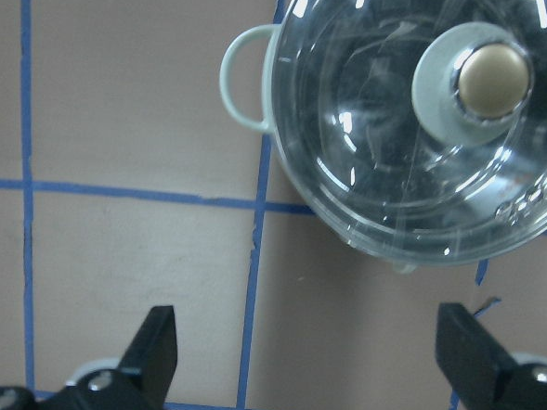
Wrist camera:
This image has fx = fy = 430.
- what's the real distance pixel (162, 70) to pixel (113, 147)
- 3.5 in
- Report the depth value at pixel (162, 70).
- 16.5 in
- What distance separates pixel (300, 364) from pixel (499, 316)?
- 8.6 in
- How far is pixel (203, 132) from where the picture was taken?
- 16.9 in
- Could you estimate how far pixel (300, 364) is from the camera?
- 18.7 in
